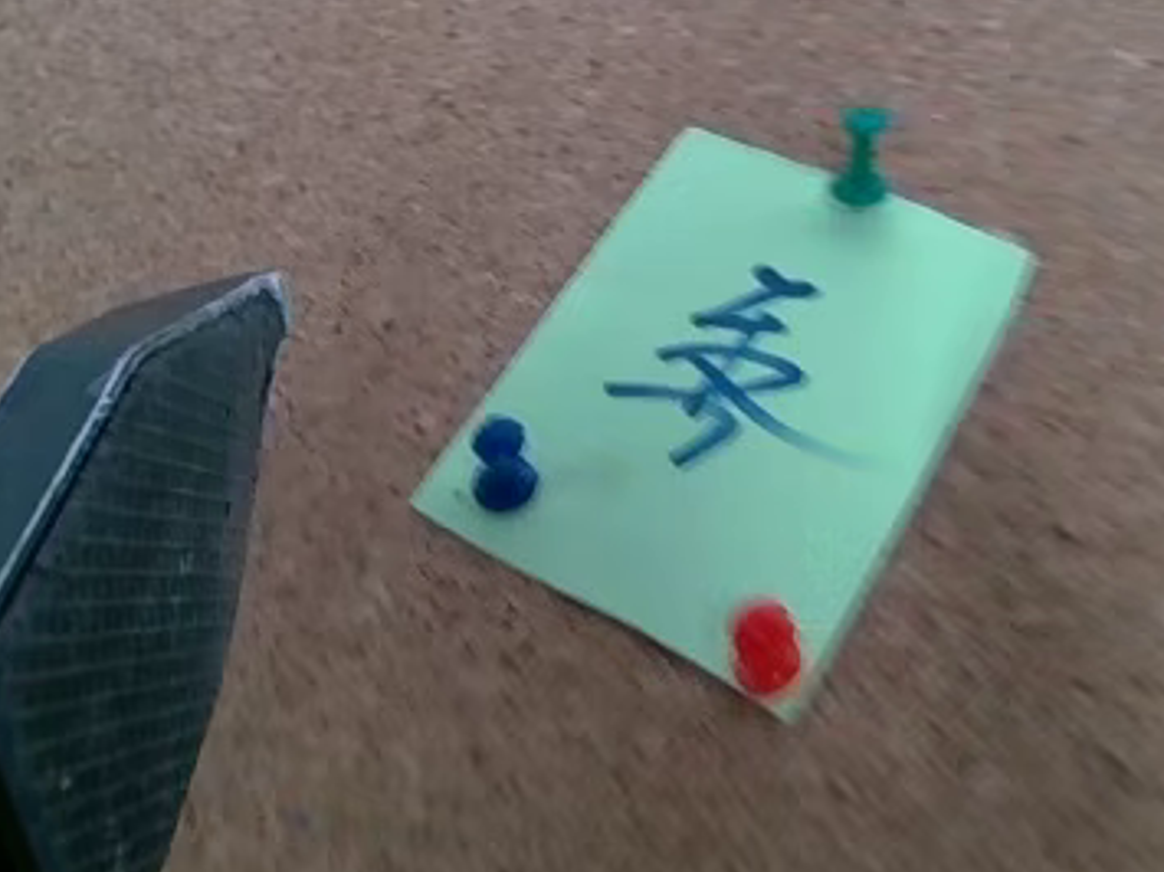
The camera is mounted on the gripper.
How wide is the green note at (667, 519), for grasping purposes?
approx. 5.3 cm
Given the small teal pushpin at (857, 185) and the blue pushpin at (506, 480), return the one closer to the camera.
the blue pushpin
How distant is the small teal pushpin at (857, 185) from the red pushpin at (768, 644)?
approx. 6.8 cm
